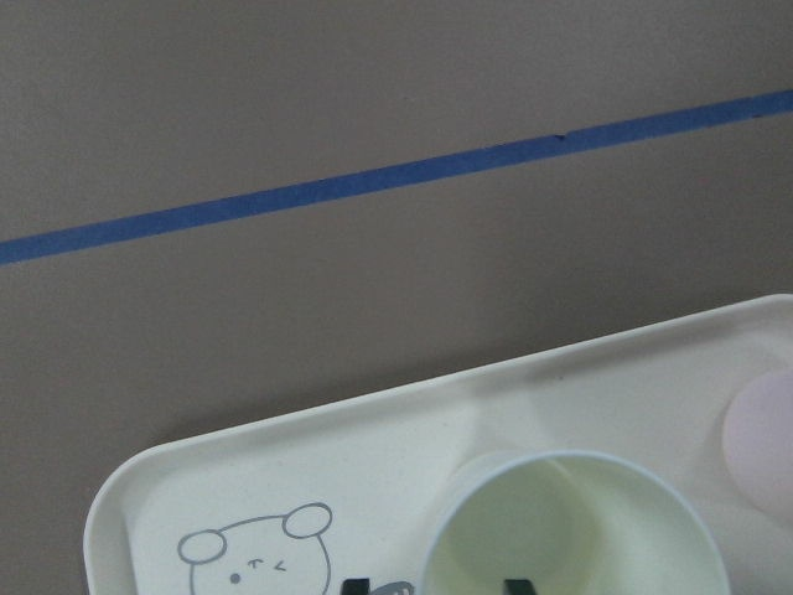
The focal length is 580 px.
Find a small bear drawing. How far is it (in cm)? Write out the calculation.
Location: (263, 554)
Edge pixels: (177, 548), (325, 548)
Apparent size = 325 - 177 = 148 px
Real size: about 5.7 cm
Depth = focal length * real size / apparent size = 580 * 5.7 / 148 = 22.3 cm
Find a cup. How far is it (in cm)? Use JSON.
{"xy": [571, 521], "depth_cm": 22.5}
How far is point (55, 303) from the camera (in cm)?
23.7
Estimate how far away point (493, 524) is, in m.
0.224
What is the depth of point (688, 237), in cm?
24.0
